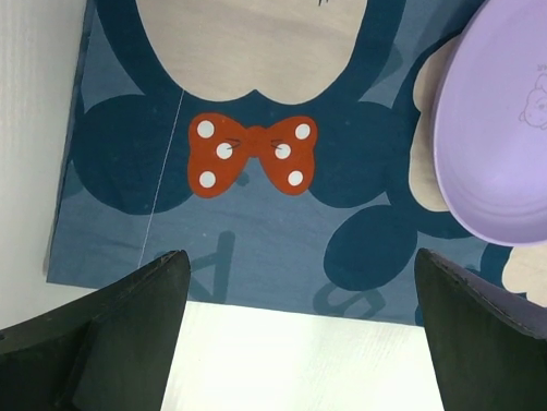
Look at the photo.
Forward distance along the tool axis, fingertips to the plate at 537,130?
14.6cm
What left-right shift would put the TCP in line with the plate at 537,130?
16.3cm to the right
